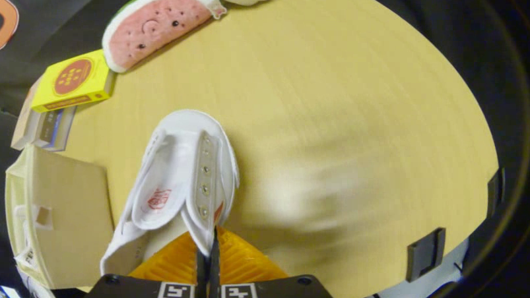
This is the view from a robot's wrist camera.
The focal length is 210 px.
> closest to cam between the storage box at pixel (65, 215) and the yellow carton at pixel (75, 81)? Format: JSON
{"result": "storage box"}
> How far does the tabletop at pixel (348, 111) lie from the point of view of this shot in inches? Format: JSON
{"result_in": 11}
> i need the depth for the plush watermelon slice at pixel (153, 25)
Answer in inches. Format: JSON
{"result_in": 12}
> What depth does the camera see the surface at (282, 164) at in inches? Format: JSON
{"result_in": 11}
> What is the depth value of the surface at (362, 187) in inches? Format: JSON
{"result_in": 10}
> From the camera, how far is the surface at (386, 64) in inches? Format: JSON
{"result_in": 11}
